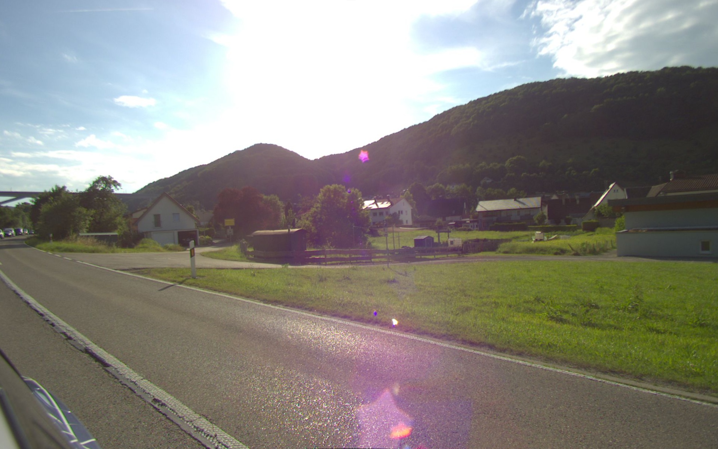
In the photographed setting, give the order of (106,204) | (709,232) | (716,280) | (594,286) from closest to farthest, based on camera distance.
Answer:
(594,286)
(716,280)
(709,232)
(106,204)

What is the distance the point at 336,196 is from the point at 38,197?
5324 centimetres

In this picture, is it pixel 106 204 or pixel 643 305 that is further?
pixel 106 204

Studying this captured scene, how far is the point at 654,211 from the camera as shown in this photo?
104 feet

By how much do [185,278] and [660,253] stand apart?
113 ft

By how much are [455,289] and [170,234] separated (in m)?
48.9

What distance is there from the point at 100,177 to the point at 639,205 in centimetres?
5599

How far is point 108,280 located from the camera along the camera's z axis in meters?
10.9

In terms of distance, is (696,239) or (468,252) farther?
(468,252)

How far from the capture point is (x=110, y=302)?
7.61 meters

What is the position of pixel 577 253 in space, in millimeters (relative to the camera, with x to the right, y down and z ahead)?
(19988, 2631, 33227)

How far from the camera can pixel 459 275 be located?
16.3 m

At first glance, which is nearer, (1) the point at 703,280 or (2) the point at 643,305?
(2) the point at 643,305

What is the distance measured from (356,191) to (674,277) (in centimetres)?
4039

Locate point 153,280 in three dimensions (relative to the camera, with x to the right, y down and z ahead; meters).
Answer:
(-5.72, 1.60, 10.66)

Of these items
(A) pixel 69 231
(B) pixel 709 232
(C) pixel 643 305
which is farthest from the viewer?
(A) pixel 69 231

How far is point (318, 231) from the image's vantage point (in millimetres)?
51244

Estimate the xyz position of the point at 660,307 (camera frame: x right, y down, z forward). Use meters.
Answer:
(6.67, 1.79, 8.11)

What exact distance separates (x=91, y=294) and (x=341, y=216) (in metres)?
41.5

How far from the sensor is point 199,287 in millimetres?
9494

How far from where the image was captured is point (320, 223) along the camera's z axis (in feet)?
169

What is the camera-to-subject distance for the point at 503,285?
482 inches

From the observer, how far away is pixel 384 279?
13785 millimetres
